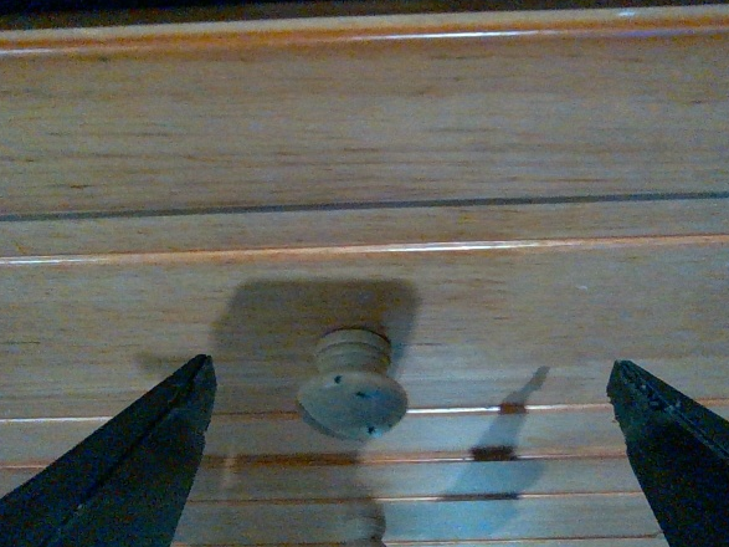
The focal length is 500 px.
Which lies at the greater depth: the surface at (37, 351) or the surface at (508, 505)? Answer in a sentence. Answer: It's the surface at (508, 505).
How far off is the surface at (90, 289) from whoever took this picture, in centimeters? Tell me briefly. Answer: Around 10.3 centimetres.
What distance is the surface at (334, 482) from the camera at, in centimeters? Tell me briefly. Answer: Approximately 19.0 centimetres.
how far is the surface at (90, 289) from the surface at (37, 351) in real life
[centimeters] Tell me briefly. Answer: Somewhere around 3.0 centimetres.
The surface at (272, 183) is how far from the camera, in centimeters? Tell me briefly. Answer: About 8.3 centimetres from the camera.
